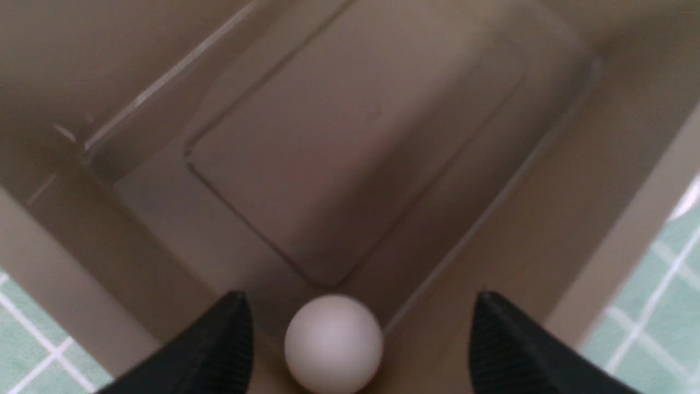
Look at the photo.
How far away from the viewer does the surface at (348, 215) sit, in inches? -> Approx. 10 in
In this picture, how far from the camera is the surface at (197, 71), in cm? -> Approx. 25 cm
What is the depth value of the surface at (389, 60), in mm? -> Approx. 271 mm
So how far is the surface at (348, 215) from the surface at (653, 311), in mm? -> Approx. 165 mm
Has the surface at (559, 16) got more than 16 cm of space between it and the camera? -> Yep
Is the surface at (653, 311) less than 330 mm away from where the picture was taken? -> Yep
